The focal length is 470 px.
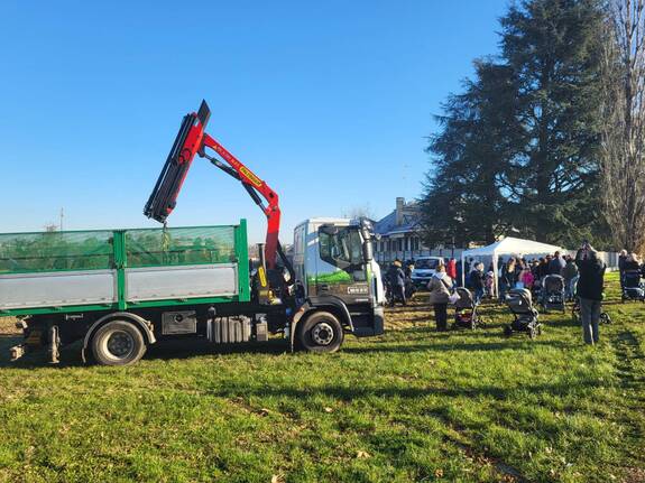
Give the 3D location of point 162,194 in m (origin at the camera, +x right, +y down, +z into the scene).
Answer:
(-3.58, -1.05, 10.55)

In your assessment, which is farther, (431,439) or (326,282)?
(326,282)

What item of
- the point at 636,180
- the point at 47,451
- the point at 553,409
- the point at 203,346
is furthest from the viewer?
the point at 636,180

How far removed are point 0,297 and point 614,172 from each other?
1036 inches

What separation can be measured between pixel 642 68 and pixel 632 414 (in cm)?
2478

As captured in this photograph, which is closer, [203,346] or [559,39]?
[203,346]

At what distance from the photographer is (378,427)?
5144 millimetres

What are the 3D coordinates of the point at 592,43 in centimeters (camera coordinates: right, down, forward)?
(1679, -1233, 2936)

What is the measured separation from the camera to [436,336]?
10.6 m

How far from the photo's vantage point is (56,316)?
8.51 metres

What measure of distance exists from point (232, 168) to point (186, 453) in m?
7.84

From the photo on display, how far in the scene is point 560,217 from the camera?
2841 centimetres

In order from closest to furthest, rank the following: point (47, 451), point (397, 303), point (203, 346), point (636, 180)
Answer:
point (47, 451), point (203, 346), point (397, 303), point (636, 180)

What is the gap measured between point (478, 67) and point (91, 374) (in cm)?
3317

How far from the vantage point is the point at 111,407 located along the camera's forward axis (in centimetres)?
598

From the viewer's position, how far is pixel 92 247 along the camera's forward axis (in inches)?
337

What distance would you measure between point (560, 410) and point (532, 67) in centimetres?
3068

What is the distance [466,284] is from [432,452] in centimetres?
1700

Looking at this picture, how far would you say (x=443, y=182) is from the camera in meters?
34.3

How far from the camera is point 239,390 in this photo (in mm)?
6696

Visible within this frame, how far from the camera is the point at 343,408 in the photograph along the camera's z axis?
5773 mm

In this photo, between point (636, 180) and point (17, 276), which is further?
point (636, 180)

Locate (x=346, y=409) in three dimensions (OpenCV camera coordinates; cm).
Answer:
(28, 204, 573)
